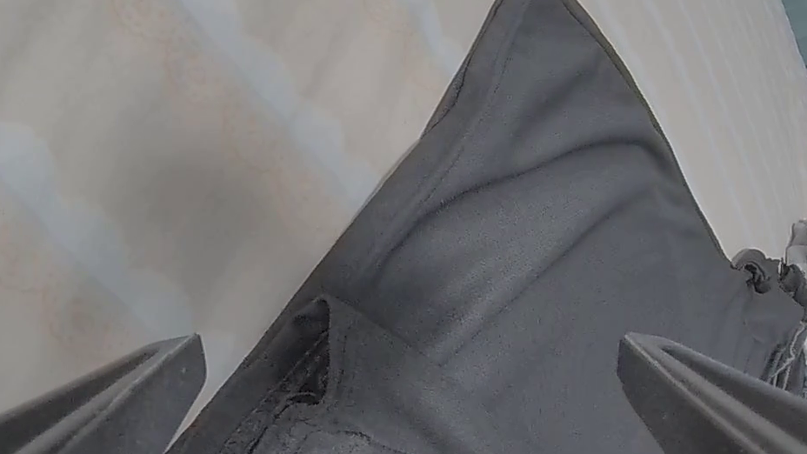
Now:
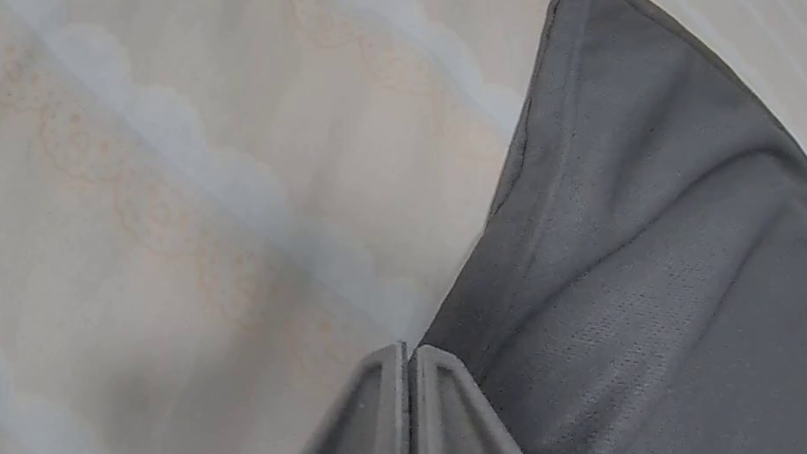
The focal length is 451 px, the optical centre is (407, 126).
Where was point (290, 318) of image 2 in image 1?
[280, 169]
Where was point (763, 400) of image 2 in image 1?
[600, 330]
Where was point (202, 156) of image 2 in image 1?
[235, 38]
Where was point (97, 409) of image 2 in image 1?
[127, 214]
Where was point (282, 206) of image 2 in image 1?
[287, 88]
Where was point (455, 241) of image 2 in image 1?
[399, 141]
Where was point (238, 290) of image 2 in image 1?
[248, 141]
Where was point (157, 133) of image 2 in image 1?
[204, 14]
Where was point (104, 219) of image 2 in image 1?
[155, 70]
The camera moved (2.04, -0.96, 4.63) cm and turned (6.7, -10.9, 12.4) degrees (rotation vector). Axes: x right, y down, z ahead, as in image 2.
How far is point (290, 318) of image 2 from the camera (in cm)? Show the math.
Match in image 1: (280, 169)
Lens distortion: too large to triangulate
Depth ≈ 10.3 cm
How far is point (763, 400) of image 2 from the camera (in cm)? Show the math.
Match in image 1: (600, 330)
Lens distortion: too large to triangulate
Depth ≈ 14.8 cm
